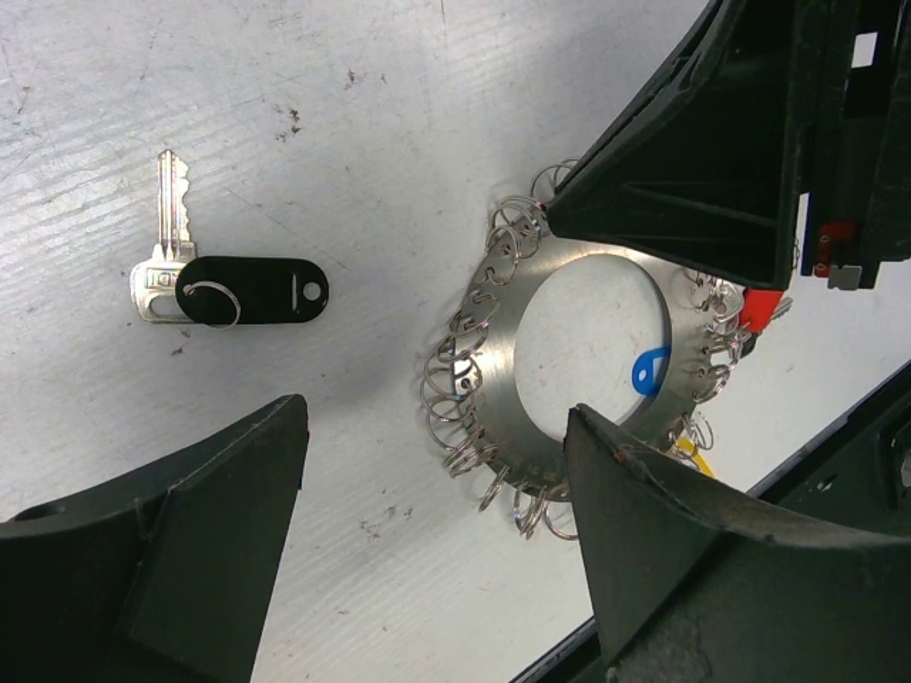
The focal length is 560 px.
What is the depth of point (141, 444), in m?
0.180
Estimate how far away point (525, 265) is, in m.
0.230
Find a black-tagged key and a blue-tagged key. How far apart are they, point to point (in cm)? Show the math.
Black-tagged key: pixel (274, 290), depth ≈ 18.5 cm
Blue-tagged key: pixel (646, 383), depth ≈ 27.1 cm
Difference in the image plane ≈ 15.8 cm
Depth difference = 27.1 - 18.5 = 8.6 cm
Total distance = sqrt(difference in the image plane^2 + depth difference^2) = sqrt(15.8^2 + 8.6^2) = 18.0 cm
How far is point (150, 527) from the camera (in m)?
0.074
